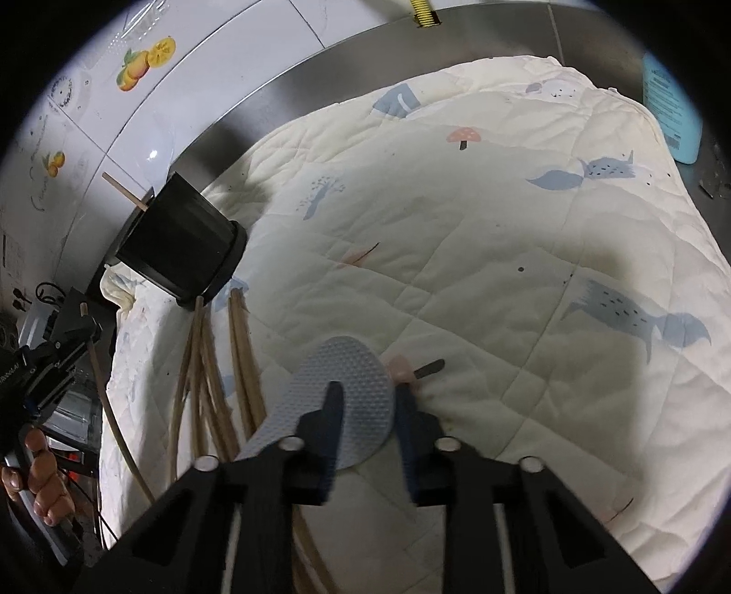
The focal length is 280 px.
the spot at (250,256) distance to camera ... 24.7 cm
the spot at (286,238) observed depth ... 23.0 cm
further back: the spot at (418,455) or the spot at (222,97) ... the spot at (222,97)
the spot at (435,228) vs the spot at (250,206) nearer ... the spot at (435,228)
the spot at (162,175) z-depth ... 20.8 cm
